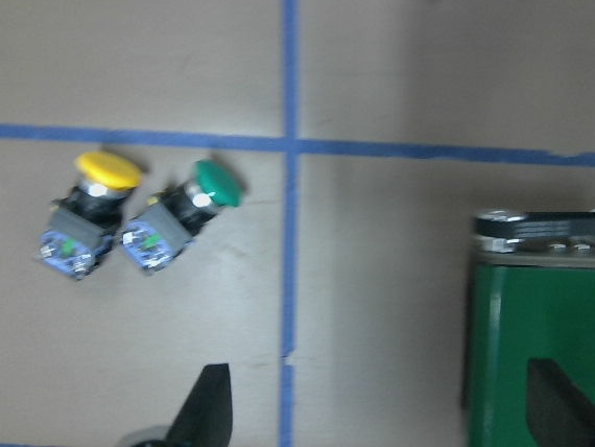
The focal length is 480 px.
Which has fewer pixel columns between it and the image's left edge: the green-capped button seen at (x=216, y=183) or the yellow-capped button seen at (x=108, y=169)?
the yellow-capped button
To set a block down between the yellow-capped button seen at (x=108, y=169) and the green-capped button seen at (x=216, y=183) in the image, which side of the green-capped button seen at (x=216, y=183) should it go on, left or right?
left
